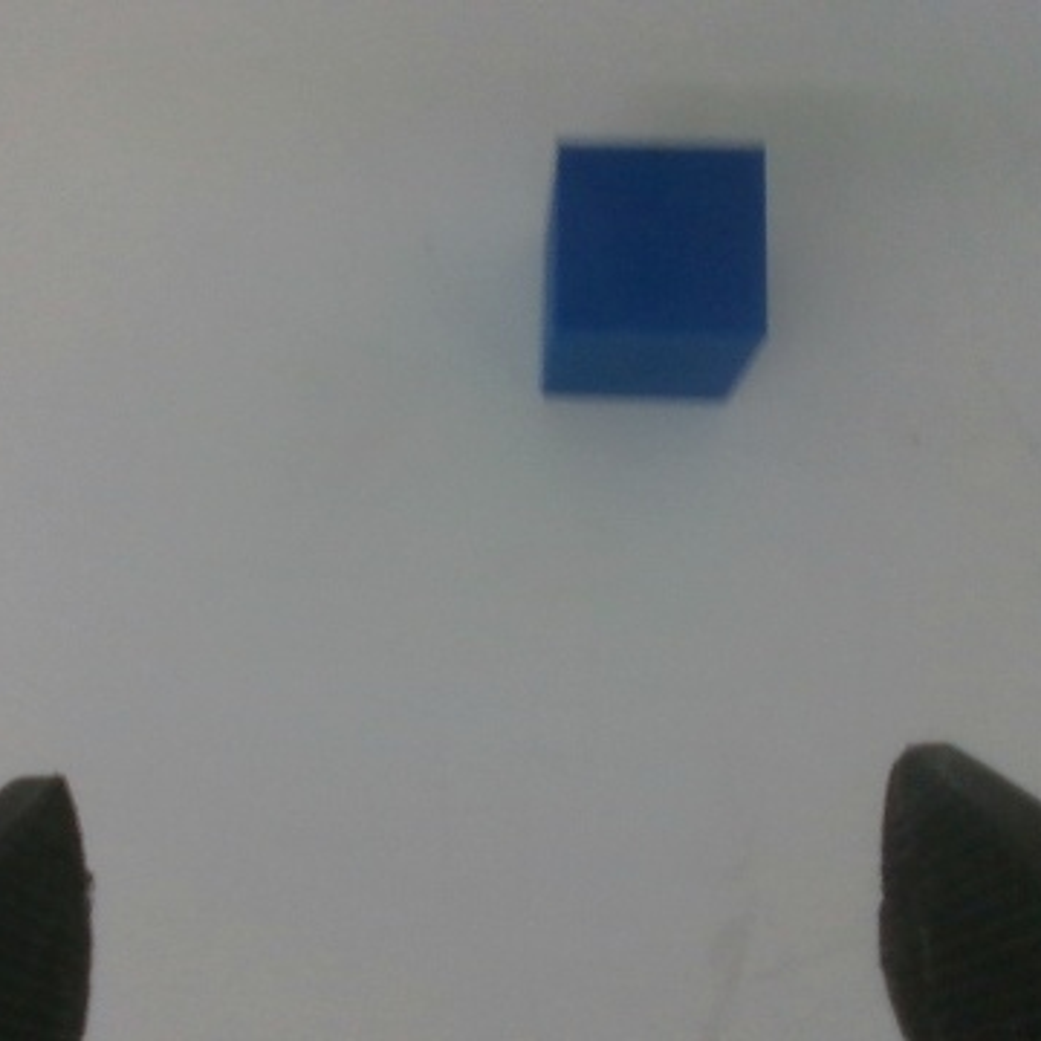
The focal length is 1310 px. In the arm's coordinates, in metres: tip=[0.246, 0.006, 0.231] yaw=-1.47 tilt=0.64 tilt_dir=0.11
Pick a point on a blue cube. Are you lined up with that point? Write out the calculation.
Blue cube: pixel (654, 267)
Going straight down, the gripper lands at: (502, 859)
Error right in the picture ≈ 0.042 m
Error up in the picture ≈ 0.128 m
Picture right, in the arm's axes = (cos(yaw), sin(yaw)) = (cos(-1.47), sin(-1.47)) = (0.101, -0.995)
Picture up, in the arm's axes = (-sin(yaw), cos(yaw)) = (0.995, 0.101)
Move = error right × picture right + error up × picture up = 0.042 × (0.101, -0.995) + 0.128 × (0.995, 0.101) = (0.132, -0.029) m
Target = tip + move = (0.246, 0.006) + (0.132, -0.029) = (0.378, -0.023) m
Distance to move = √(0.132² + (-0.029)²) = 0.135 m
Lined up (within 0.02 m)? 0.135 ≥ 0.02, so no
